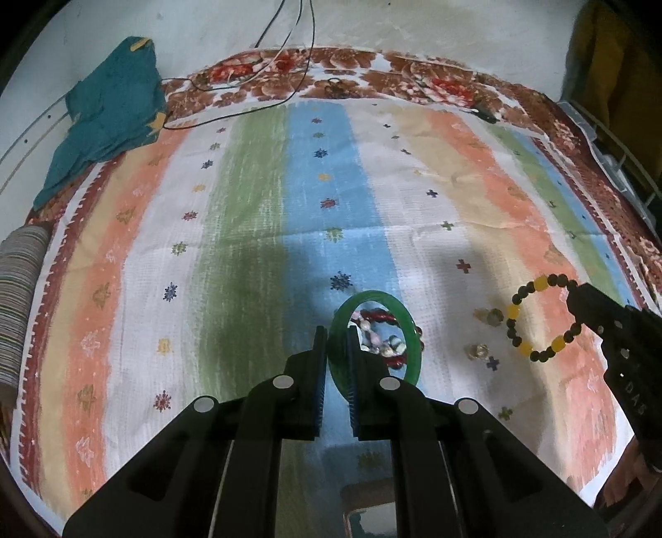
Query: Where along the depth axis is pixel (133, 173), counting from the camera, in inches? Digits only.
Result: 13.8
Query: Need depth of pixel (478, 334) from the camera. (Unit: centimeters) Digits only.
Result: 22.7
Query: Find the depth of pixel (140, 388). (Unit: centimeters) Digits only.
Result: 17.6
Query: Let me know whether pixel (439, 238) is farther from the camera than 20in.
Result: Nope
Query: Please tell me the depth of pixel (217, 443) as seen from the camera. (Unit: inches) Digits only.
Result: 2.1
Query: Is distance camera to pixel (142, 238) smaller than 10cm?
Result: Nope
